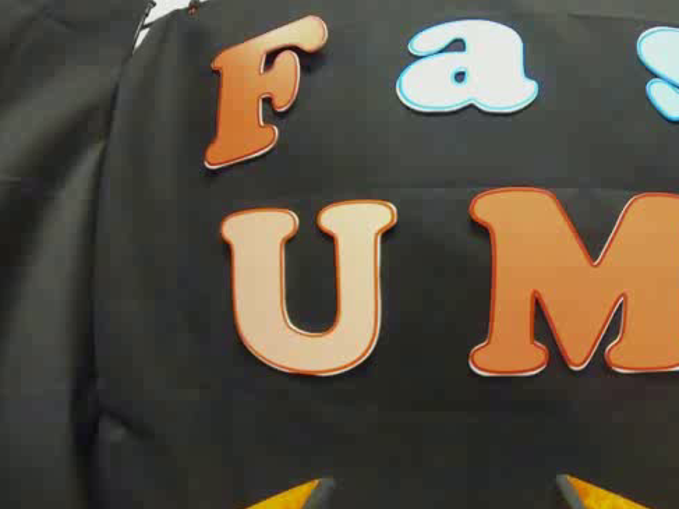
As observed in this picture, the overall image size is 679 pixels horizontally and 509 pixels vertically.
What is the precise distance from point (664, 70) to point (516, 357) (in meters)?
0.66

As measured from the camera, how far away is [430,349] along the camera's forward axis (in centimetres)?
66.5

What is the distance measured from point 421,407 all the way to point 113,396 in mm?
578

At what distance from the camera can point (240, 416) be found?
739mm

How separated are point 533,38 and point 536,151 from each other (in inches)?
10.75

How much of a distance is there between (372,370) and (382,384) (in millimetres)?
30

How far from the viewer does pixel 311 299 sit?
72.1 centimetres

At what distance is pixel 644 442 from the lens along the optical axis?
1.777ft

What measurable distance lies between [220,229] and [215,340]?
0.725ft

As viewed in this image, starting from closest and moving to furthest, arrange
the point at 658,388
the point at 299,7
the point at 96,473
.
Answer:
the point at 658,388 → the point at 96,473 → the point at 299,7

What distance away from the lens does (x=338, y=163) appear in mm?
734

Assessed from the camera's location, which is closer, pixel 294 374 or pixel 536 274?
pixel 536 274

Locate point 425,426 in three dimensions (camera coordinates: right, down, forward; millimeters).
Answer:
(131, 314, 660)

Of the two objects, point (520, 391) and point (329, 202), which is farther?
point (329, 202)

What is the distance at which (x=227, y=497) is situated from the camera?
2.361ft

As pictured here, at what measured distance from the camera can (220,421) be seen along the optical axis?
743 millimetres

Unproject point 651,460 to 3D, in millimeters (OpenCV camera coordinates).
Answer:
(508, 389, 532)

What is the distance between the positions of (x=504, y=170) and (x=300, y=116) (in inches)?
14.57

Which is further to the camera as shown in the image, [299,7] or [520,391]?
[299,7]

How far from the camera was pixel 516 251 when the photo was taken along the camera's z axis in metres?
0.64

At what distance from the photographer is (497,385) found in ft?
2.07

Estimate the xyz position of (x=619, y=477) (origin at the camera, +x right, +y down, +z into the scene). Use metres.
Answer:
(0.452, 0.421, 0.545)

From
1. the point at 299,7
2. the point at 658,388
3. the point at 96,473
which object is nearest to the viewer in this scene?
the point at 658,388
